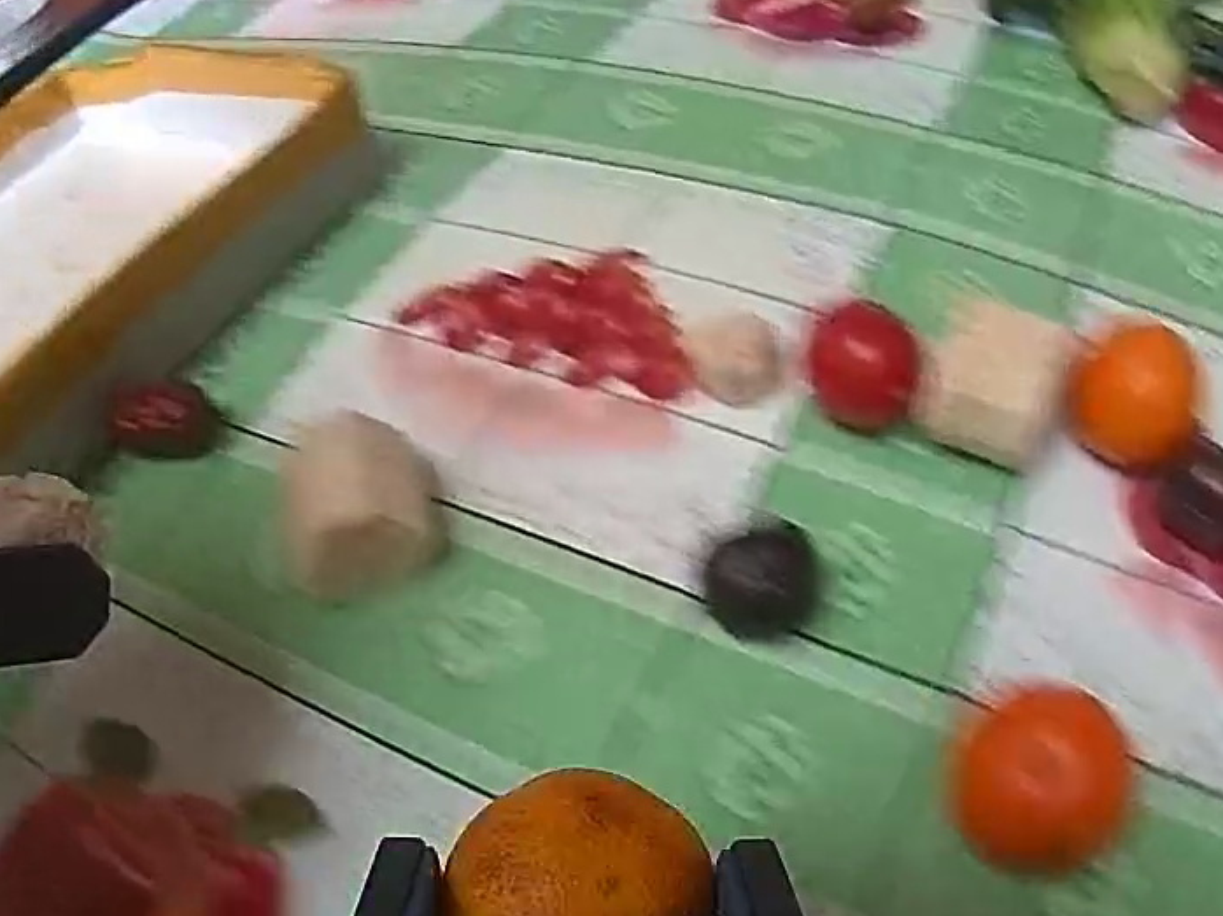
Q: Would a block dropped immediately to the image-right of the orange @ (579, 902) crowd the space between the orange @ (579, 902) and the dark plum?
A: yes
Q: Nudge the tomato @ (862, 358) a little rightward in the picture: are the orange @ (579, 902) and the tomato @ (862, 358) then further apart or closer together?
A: further apart
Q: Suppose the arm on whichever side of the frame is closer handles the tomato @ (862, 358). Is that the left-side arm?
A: no
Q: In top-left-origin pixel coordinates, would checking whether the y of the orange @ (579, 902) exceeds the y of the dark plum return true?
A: yes
